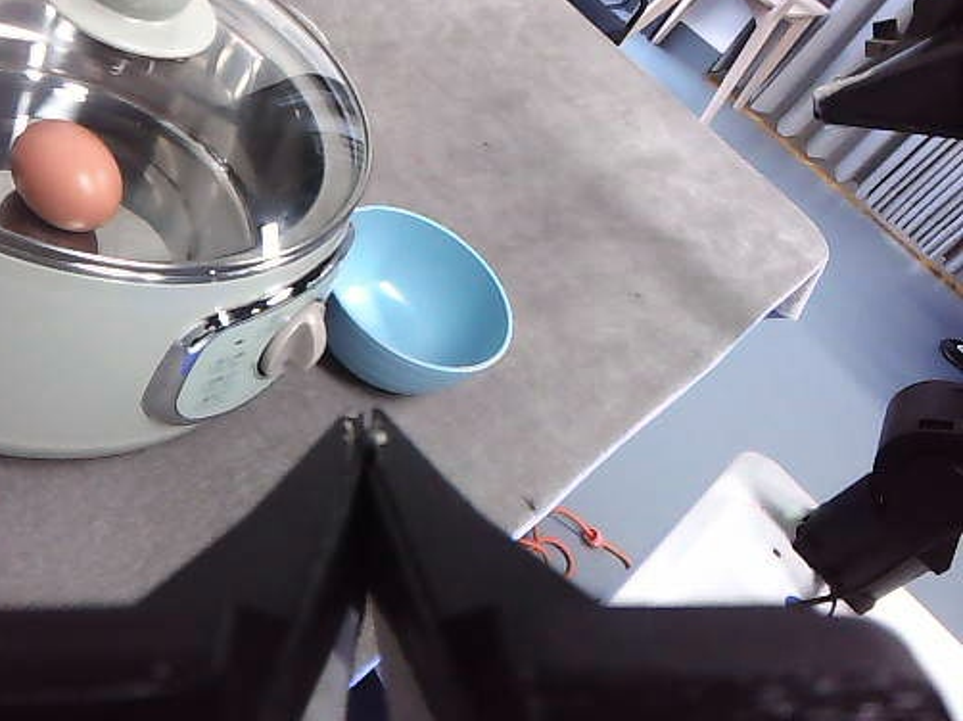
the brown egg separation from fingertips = 0.288 m
